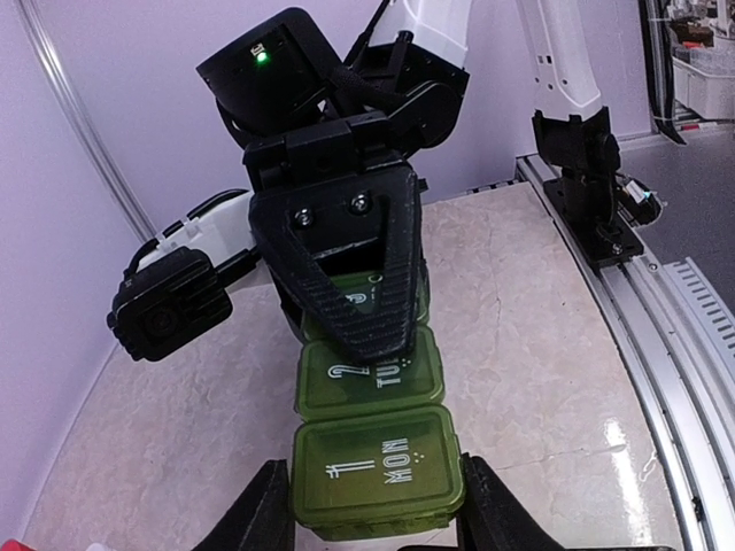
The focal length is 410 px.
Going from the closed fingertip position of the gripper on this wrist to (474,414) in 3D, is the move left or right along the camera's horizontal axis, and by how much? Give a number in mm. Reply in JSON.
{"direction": "right", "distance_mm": 87}

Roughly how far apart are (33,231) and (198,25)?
0.428 m

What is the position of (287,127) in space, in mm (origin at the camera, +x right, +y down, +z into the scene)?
(-45, -83, 213)

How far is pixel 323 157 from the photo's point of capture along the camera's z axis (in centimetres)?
15.5

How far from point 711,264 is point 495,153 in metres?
0.409

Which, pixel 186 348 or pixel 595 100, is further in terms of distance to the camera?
pixel 186 348

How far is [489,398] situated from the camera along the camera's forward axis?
0.325 metres

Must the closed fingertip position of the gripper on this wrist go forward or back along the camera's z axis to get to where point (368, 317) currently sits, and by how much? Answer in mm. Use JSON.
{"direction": "forward", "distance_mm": 20}

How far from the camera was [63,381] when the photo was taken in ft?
1.661

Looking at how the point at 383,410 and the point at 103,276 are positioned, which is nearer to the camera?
the point at 383,410

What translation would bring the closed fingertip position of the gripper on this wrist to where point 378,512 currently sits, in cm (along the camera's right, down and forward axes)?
(0.1, 0.1, -1.6)

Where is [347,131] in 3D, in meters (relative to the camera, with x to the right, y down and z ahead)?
(-0.008, -0.056, 0.151)

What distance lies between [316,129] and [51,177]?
0.667m

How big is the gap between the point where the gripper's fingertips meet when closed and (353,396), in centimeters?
2.2

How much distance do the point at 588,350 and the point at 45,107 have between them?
89.6 cm

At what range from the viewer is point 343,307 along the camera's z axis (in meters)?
0.118

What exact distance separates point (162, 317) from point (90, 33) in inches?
28.20

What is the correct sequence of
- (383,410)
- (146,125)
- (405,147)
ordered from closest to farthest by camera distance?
(383,410), (405,147), (146,125)

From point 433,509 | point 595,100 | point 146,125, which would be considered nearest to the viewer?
point 433,509

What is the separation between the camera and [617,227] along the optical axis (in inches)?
16.22

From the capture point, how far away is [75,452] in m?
0.422

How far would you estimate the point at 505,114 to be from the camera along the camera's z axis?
1.992ft

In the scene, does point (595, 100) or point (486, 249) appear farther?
point (486, 249)

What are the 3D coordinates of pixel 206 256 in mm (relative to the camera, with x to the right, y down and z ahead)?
(-68, -8, 161)

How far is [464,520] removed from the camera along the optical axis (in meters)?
0.087

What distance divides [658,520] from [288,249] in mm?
290

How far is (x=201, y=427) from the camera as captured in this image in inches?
15.88
